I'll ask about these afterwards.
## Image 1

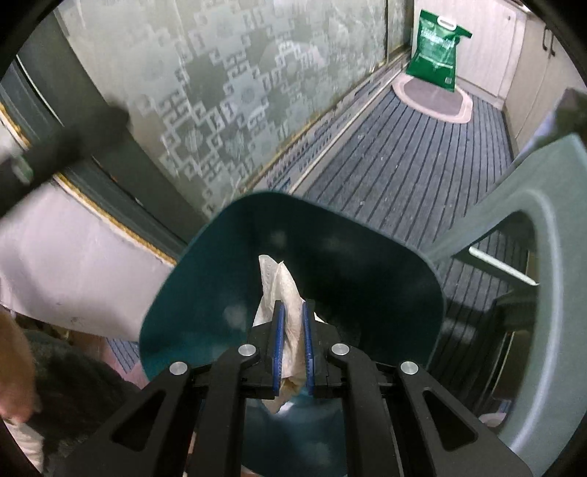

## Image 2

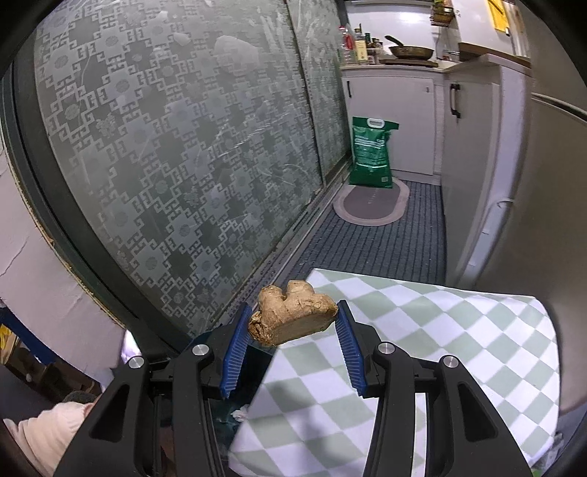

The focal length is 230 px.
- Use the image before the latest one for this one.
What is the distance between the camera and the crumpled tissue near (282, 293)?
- 12.1 cm
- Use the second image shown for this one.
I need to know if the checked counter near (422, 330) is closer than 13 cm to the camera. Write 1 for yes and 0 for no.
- 0
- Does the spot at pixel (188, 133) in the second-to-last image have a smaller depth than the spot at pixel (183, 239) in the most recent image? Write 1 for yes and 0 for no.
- 1
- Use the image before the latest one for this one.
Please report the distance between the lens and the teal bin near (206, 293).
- 23.6 cm
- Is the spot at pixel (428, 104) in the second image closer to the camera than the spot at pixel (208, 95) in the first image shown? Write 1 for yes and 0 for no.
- 0
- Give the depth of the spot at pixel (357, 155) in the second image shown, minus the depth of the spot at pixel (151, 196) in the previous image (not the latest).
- 97.5 cm
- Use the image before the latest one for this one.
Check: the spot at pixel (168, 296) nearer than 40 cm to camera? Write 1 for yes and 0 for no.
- 1
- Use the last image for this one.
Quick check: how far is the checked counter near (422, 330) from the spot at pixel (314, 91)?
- 108.8 cm
